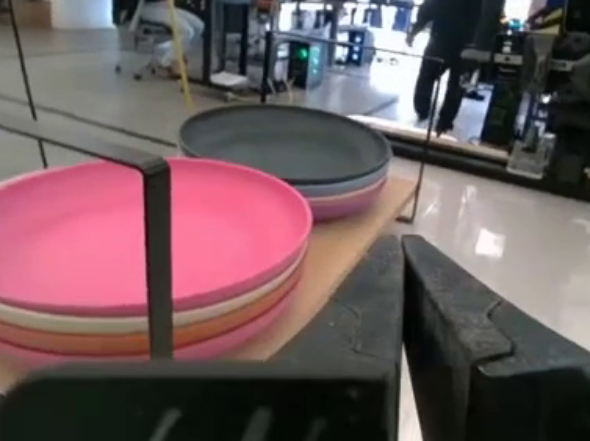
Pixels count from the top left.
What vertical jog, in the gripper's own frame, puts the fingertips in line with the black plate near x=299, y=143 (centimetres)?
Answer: down 8.7
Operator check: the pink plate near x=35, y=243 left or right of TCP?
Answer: left
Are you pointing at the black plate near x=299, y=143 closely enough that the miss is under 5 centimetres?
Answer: Nope
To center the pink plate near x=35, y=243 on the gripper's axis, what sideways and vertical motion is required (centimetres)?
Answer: left 18.3, down 7.1
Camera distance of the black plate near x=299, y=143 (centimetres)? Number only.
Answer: 50.9
